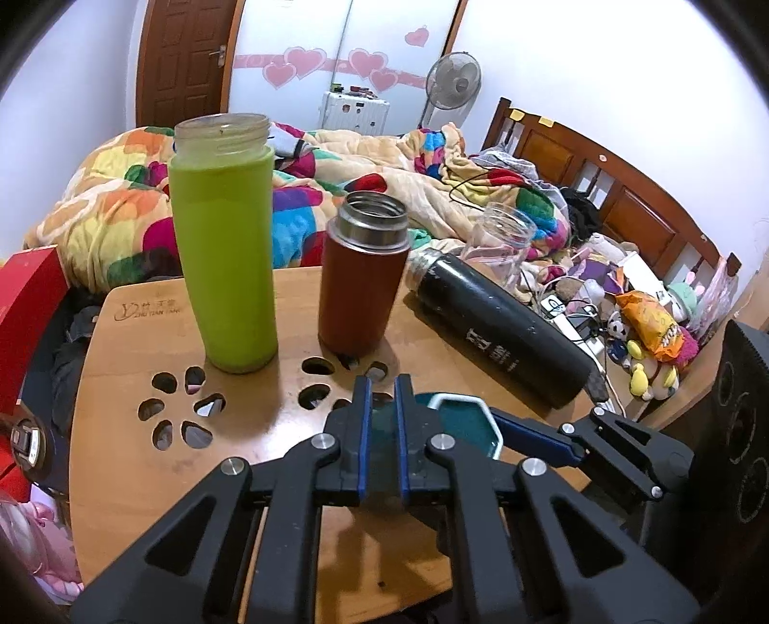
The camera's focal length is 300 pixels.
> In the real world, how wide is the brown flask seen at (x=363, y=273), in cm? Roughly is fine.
approximately 6 cm
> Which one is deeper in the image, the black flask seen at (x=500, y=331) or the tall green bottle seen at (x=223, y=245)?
the black flask
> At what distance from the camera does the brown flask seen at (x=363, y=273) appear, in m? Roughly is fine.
approximately 0.19 m
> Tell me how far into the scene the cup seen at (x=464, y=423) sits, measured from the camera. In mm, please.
approximately 124 mm
